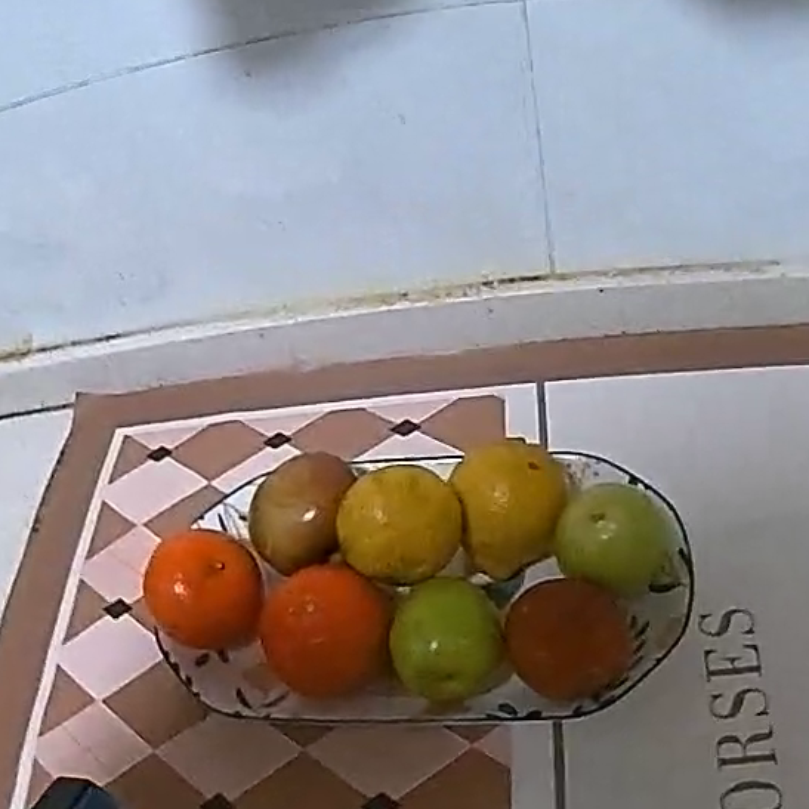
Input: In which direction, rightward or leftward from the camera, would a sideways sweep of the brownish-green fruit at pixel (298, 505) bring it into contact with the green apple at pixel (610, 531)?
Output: rightward
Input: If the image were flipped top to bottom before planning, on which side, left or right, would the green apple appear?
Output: right
